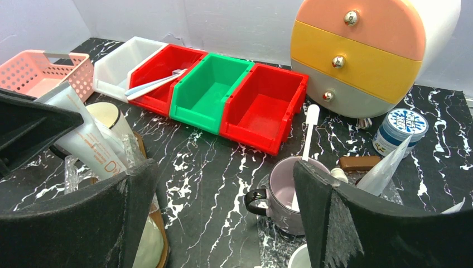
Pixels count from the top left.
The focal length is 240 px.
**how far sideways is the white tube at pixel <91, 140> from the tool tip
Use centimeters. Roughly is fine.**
15 centimeters to the left

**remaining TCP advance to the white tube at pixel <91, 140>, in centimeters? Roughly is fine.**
8 centimeters

